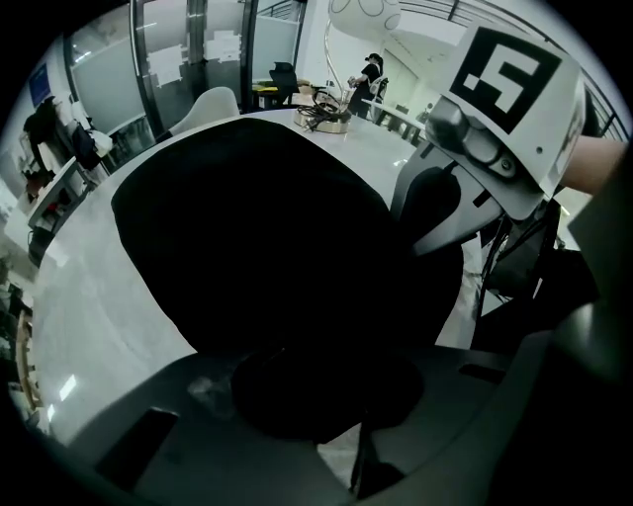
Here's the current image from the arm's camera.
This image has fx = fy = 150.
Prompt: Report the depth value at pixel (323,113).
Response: 27.8 cm

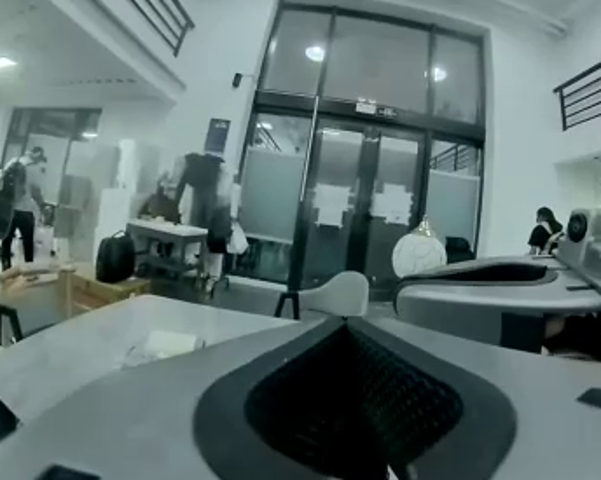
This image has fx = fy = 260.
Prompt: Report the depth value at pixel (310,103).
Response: 335.1 cm

